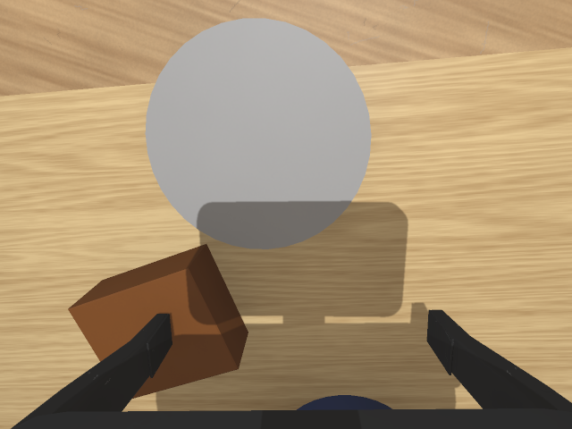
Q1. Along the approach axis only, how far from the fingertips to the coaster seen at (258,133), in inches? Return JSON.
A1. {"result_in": 0.6}

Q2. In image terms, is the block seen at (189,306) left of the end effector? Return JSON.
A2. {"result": true}

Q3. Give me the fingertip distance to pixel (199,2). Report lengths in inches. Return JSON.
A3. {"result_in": 4.8}

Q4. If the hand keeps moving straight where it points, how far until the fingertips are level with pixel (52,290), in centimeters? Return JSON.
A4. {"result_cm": 3.1}

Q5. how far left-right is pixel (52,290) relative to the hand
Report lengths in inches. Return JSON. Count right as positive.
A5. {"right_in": -4.5}

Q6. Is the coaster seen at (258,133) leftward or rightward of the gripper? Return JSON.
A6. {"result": "left"}

